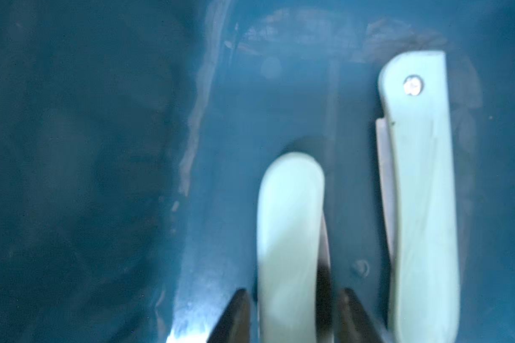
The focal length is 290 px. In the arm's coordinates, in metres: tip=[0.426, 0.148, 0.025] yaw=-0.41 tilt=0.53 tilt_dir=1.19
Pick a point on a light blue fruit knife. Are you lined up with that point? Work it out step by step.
Light blue fruit knife: at (289, 234)
Where the gripper would land: (292, 307)
Gap right in the image ≈ -0.001 m
Gap up in the image ≈ 0.023 m
Image right, in the arm's axes = (cos(yaw), sin(yaw)) = (cos(-0.41), sin(-0.41)) = (0.917, -0.399)
Image up, in the arm's axes = (-sin(yaw), cos(yaw)) = (0.399, 0.917)
Move = gap right × image right + gap up × image up = -0.001 × (0.917, -0.399) + 0.023 × (0.399, 0.917) = (0.008, 0.021) m
Target = tip + move = (0.426, 0.148) + (0.008, 0.021) = (0.434, 0.169) m
Length of the move = √(0.008² + 0.021²) = 0.022 m
Lined up (within 0.02 m)? 0.022 ≥ 0.02, so no
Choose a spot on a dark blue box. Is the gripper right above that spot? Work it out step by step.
Dark blue box: at (63, 112)
Where the gripper would land: (292, 307)
Gap right in the image ≈ -0.046 m
Gap up in the image ≈ 0.054 m
Image right, in the arm's axes = (cos(yaw), sin(yaw)) = (cos(-0.41), sin(-0.41)) = (0.917, -0.399)
Image up, in the arm's axes = (-sin(yaw), cos(yaw)) = (0.399, 0.917)
Move = gap right × image right + gap up × image up = -0.046 × (0.917, -0.399) + 0.054 × (0.399, 0.917) = (-0.021, 0.068) m
Target = tip + move = (0.426, 0.148) + (-0.021, 0.068) = (0.405, 0.216) m
Length of the move = √((-0.021)² + 0.068²) = 0.071 m
Lined up (within 0.02 m)? 0.071 ≥ 0.02, so no
